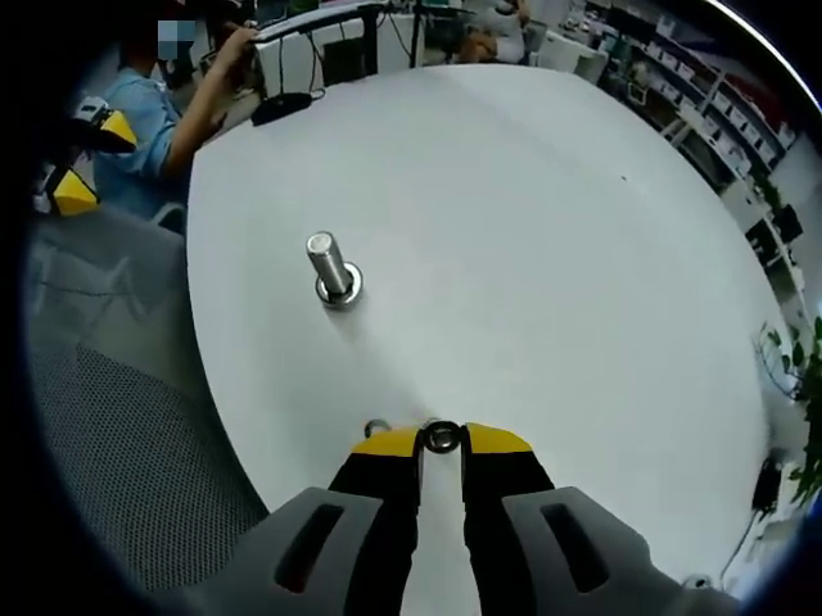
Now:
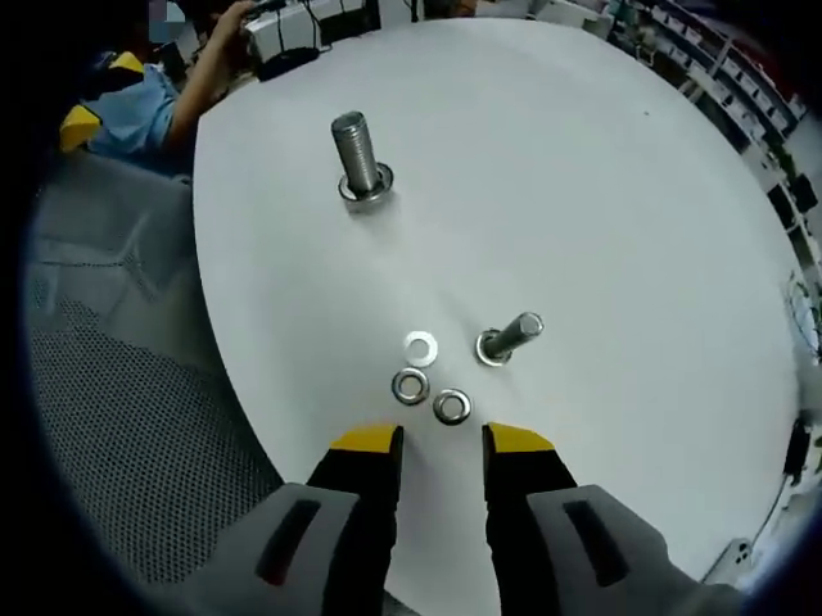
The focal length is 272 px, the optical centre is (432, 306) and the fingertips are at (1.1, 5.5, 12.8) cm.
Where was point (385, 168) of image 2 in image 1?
[356, 269]
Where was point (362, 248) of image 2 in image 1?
[336, 340]
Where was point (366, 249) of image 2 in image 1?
[340, 341]
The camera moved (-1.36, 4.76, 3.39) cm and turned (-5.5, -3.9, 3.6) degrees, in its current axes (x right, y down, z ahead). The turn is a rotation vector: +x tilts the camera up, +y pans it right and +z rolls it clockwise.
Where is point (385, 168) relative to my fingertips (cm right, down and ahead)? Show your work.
In image 1: (356, 269)
Lens distortion: too large to triangulate
Depth by eye ≈ 16.1 cm
Right of the camera ≈ -3.0 cm
Down from the camera ≈ -9.1 cm
From the fingertips = (right, down, depth) − fingertips = (-3.0, -9.1, 16.1) − (1.1, 5.5, 12.8) = (-4.1, -14.6, 3.3) cm
Between the fingers? no
